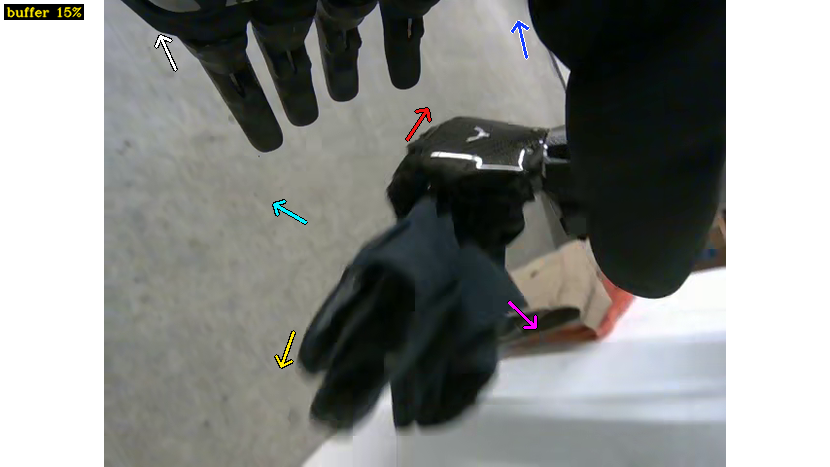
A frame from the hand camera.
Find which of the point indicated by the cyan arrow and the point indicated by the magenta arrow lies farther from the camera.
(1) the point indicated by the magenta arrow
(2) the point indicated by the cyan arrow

(2) the point indicated by the cyan arrow

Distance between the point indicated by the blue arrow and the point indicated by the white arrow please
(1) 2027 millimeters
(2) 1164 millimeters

(1) 2027 millimeters

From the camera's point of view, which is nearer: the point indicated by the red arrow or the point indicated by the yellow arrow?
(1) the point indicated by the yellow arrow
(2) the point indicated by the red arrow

(1) the point indicated by the yellow arrow

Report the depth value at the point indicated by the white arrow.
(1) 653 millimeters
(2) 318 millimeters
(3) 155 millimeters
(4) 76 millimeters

(1) 653 millimeters

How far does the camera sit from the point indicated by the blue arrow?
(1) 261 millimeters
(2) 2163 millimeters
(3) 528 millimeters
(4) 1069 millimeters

(2) 2163 millimeters

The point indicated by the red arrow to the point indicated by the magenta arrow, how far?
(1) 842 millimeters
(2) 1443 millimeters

(1) 842 millimeters

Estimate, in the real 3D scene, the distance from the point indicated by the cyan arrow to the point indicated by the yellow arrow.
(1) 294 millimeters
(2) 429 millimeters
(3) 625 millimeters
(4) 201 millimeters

(1) 294 millimeters

